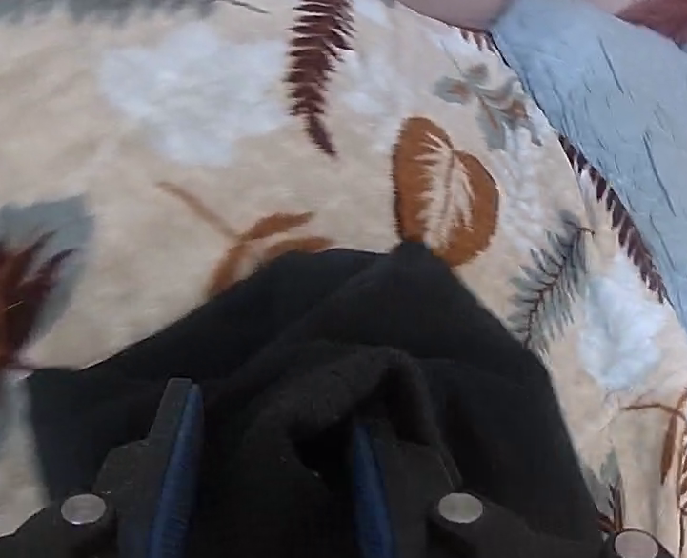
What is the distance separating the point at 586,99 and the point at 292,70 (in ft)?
1.184

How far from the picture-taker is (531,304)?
40.4cm

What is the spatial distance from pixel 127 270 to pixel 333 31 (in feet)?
0.899

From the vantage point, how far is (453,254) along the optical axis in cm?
36.3

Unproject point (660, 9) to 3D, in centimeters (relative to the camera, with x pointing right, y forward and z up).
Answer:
(48.2, 71.0, 38.2)

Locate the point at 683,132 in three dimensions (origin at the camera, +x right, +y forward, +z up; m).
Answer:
(0.387, 0.565, 0.155)

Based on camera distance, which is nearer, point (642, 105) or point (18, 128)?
point (18, 128)

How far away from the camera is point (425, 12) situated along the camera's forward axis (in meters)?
0.599

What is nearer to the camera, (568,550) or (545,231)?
(568,550)

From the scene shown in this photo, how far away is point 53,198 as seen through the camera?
194mm

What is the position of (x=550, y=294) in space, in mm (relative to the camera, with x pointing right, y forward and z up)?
(159, 430, -13)

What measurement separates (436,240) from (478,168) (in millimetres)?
121

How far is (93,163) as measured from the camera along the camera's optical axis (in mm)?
214

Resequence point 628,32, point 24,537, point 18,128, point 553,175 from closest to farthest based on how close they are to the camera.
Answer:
1. point 24,537
2. point 18,128
3. point 553,175
4. point 628,32

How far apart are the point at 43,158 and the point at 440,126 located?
0.315 metres

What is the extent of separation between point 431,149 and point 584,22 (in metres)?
0.336

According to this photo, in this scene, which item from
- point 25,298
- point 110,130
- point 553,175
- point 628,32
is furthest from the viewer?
point 628,32

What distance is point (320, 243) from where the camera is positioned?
0.284m

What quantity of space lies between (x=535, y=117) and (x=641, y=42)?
22.4 centimetres

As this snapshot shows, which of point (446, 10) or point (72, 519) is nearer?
point (72, 519)

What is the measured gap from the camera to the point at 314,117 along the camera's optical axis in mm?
331

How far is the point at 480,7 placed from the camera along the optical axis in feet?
2.017

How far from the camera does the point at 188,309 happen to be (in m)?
0.212
